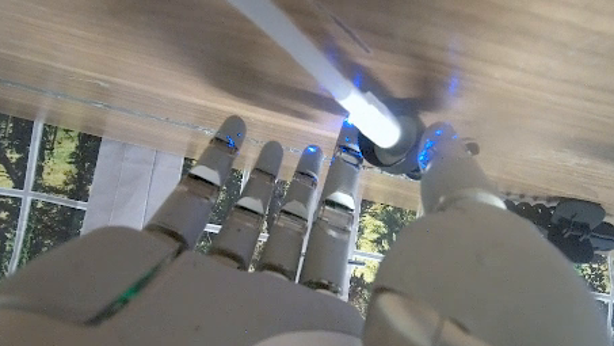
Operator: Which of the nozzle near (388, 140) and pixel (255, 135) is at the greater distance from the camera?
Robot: pixel (255, 135)
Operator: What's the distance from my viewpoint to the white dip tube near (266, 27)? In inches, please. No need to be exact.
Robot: 4
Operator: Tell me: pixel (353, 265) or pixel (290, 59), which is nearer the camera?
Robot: pixel (290, 59)
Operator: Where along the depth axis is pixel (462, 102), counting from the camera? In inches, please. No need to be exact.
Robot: 5
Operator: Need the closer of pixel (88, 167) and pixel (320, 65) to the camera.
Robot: pixel (320, 65)
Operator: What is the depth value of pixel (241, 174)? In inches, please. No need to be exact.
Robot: 22
